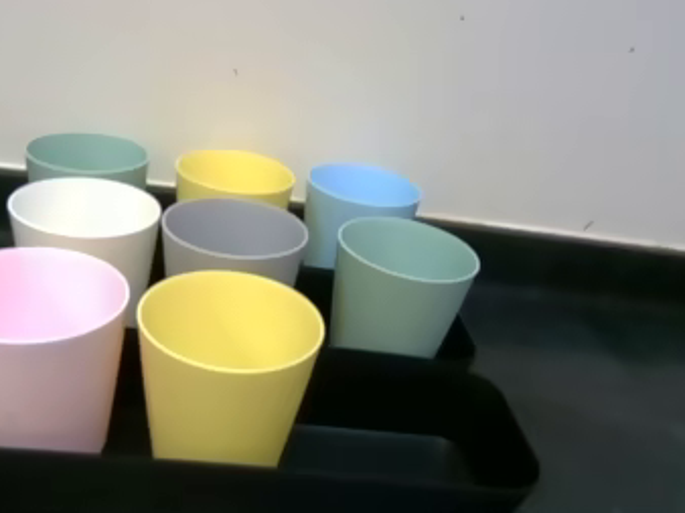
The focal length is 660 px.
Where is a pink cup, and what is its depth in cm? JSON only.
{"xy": [29, 343], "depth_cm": 23.1}
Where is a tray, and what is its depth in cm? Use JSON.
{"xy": [402, 485], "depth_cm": 26.7}
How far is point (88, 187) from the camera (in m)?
0.377
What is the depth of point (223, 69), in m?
0.468
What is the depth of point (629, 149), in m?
0.500
